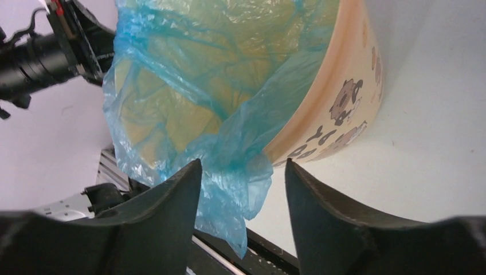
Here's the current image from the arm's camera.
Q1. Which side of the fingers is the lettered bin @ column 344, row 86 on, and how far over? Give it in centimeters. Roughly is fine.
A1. Maybe 7 centimeters to the right.

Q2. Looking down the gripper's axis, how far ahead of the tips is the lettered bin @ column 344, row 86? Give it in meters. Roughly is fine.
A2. Around 0.04 meters forward.

